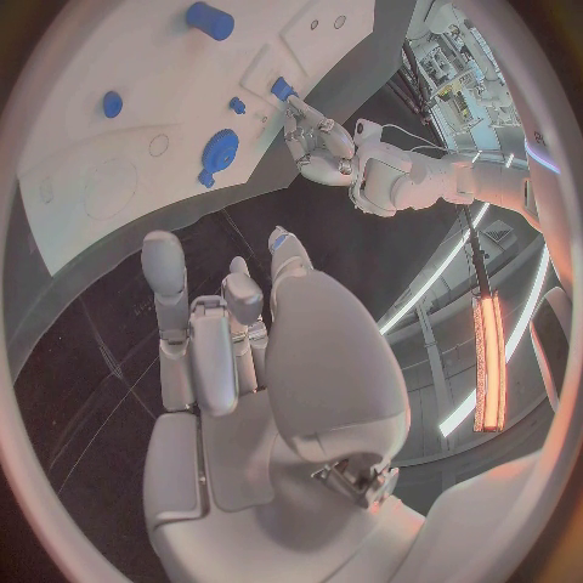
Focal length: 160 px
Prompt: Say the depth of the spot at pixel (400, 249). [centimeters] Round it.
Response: I'd say 86 cm.

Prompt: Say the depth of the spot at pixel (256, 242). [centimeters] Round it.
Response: I'd say 100 cm.

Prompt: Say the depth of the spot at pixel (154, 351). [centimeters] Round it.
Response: I'd say 53 cm.

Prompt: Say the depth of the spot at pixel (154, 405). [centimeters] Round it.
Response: I'd say 48 cm.

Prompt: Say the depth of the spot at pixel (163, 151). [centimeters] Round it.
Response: I'd say 13 cm.

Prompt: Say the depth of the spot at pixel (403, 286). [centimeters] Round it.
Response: I'd say 97 cm.

